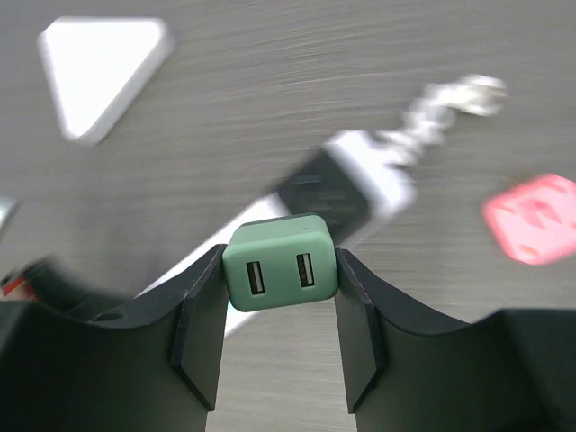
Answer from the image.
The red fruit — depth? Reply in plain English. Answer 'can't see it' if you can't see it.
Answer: can't see it
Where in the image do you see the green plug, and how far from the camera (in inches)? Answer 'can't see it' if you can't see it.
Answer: column 280, row 256, 4.9 inches
